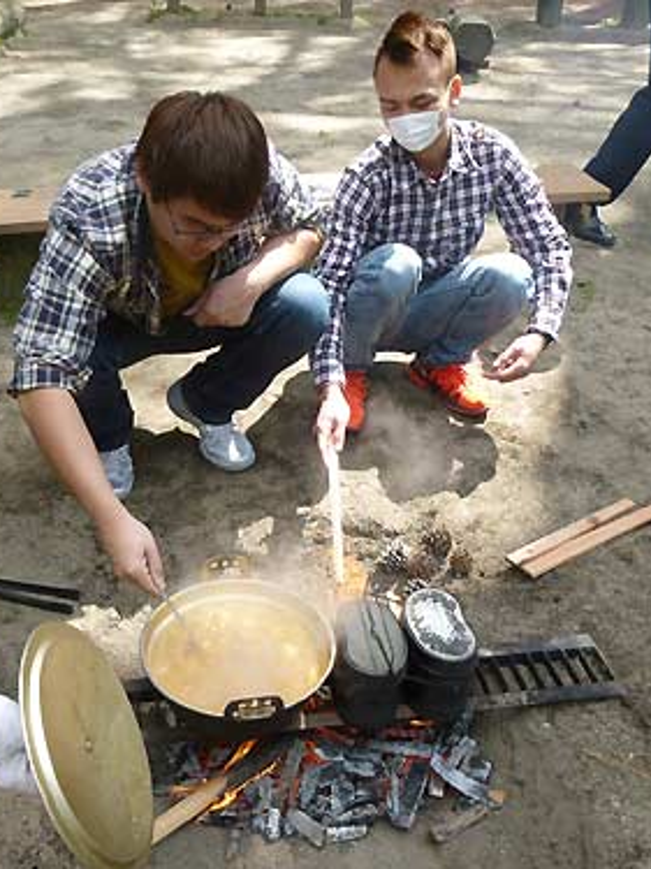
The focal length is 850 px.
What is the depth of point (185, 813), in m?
2.074
